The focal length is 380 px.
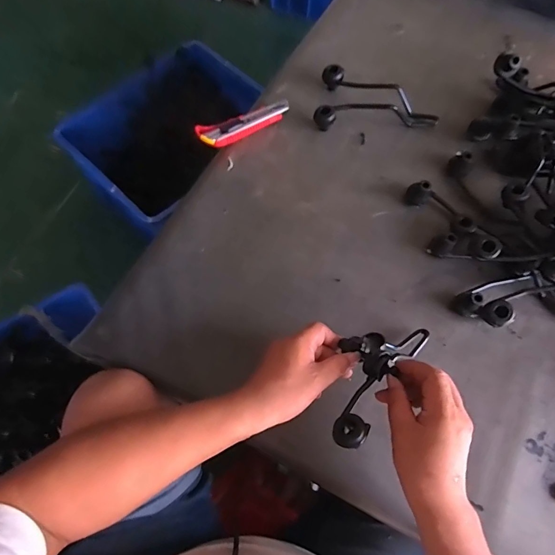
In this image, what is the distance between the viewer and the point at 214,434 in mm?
356

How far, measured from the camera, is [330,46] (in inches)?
27.93

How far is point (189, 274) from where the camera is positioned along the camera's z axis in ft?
1.74

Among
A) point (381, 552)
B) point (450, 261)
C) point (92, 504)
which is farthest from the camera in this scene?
point (450, 261)

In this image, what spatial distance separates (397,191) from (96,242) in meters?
1.05

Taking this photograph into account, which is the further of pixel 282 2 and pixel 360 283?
pixel 282 2

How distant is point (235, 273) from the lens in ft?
1.77

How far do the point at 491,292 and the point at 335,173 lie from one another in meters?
0.28

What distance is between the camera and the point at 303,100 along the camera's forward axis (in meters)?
0.66

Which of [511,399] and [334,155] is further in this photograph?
[334,155]

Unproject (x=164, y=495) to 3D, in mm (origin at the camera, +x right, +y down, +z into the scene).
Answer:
(-131, 254, 414)

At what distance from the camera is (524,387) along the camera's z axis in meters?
0.46

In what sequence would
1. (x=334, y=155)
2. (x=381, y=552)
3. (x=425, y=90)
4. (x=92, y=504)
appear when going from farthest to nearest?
(x=425, y=90), (x=334, y=155), (x=381, y=552), (x=92, y=504)

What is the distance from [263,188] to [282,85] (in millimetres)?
207

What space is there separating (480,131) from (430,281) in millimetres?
268

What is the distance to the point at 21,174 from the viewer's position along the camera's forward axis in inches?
60.96

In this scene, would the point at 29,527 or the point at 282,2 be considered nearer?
the point at 29,527

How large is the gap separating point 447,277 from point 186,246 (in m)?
0.37

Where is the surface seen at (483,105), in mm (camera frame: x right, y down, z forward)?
(345, -283, 665)

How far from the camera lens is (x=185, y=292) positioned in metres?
0.53

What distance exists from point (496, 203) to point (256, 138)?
1.240ft

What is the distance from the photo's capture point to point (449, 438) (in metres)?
0.32

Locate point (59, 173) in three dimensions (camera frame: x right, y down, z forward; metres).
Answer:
(-0.916, -0.427, 1.637)
